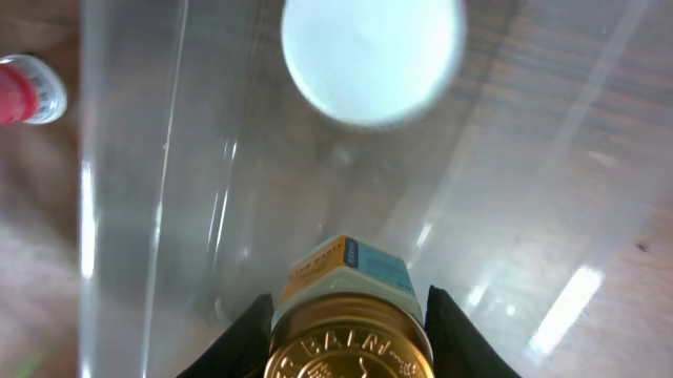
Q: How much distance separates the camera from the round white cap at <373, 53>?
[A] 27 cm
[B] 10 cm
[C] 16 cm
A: C
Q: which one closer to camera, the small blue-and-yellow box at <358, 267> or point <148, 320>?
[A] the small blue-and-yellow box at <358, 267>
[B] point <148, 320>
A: A
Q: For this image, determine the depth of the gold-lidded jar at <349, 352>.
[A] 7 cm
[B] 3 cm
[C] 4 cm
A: A
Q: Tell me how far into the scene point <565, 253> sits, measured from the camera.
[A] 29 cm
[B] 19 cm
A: B
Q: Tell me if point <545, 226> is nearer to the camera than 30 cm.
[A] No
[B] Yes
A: B
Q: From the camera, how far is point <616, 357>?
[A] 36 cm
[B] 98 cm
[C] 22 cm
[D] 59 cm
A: C
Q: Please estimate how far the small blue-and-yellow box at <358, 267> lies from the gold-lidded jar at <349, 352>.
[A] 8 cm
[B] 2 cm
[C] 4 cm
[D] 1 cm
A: B
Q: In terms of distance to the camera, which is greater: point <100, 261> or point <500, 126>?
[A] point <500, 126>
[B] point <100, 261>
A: B
